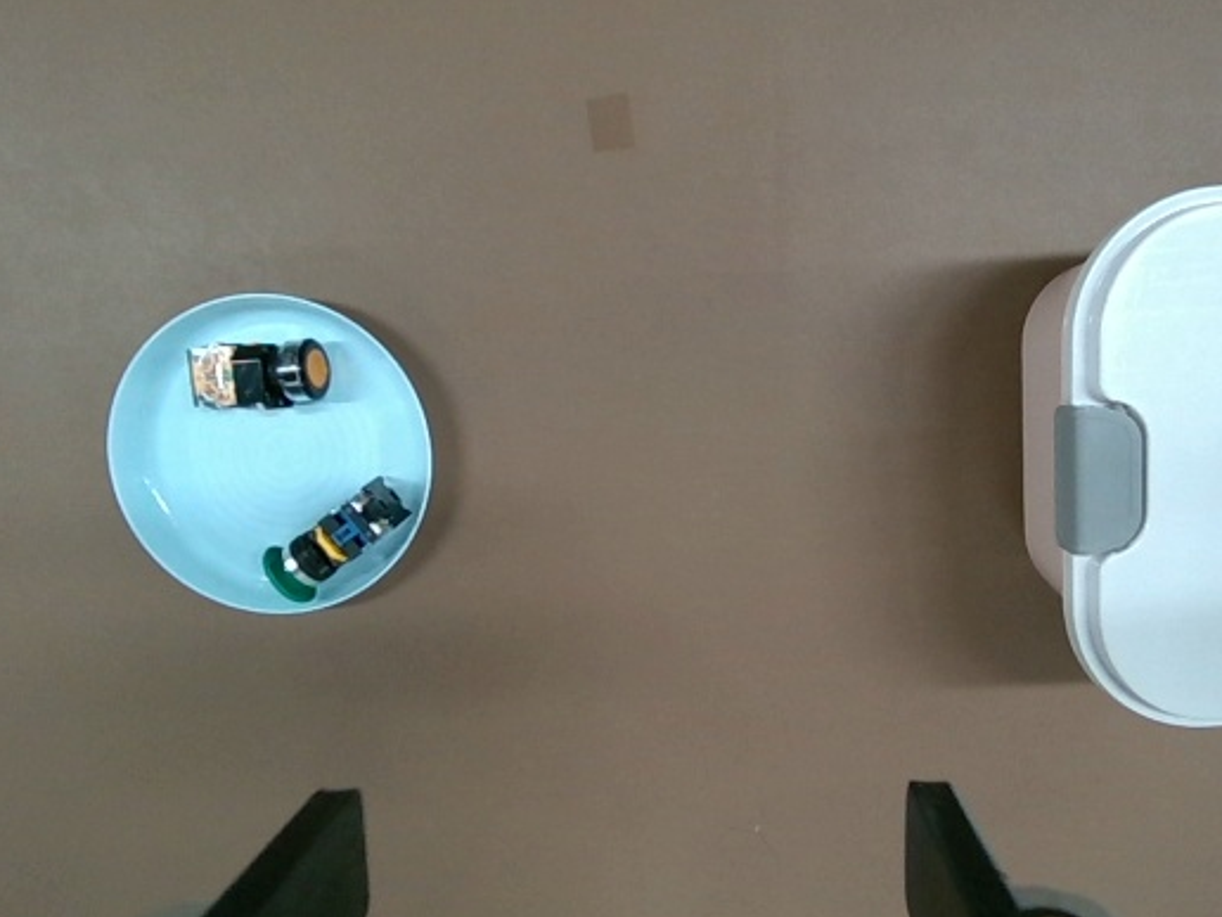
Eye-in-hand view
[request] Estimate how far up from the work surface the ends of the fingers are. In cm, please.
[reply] 38.4
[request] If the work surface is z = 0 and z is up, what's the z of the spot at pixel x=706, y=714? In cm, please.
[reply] 0.0
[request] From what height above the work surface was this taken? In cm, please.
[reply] 53.8
